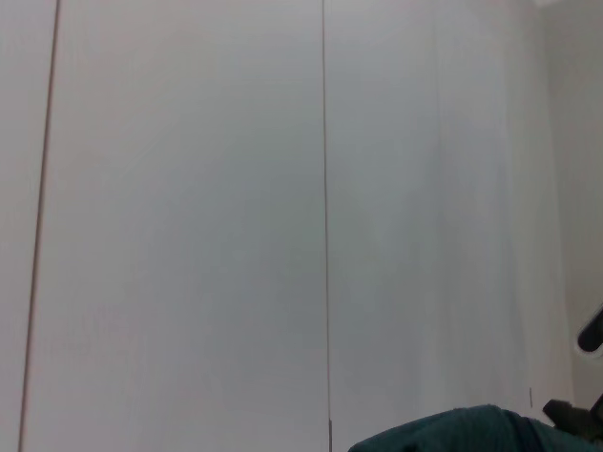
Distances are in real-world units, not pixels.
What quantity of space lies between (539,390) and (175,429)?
0.971 metres

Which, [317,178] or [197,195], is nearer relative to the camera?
[197,195]

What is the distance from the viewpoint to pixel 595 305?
1.471 meters

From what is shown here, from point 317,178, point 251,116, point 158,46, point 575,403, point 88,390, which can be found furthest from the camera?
point 575,403

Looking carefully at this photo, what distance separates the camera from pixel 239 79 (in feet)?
2.130

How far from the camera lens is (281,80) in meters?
0.708

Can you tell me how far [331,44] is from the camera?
0.807 m

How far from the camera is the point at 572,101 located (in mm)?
1614

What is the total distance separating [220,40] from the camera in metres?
0.634

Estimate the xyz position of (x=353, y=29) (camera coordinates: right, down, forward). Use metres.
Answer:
(0.076, -0.288, 0.857)

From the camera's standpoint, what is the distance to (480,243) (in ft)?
3.650

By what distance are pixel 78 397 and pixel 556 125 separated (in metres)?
1.519

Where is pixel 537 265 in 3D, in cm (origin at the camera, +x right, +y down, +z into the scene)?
(54.3, 9.1, 135.4)

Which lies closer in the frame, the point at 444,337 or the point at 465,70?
the point at 444,337

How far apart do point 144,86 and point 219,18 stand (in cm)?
14.6

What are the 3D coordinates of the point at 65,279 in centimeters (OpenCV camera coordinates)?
(-18.5, 4.2, 45.6)

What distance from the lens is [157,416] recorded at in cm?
50.4

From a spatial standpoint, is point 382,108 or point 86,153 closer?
point 86,153

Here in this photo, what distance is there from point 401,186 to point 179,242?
1.483ft

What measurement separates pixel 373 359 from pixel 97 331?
1.350 feet

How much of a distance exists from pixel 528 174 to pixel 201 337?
108.2 centimetres

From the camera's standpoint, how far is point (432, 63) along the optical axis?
106.1cm

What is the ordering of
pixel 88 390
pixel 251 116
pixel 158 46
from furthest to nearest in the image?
pixel 251 116, pixel 158 46, pixel 88 390
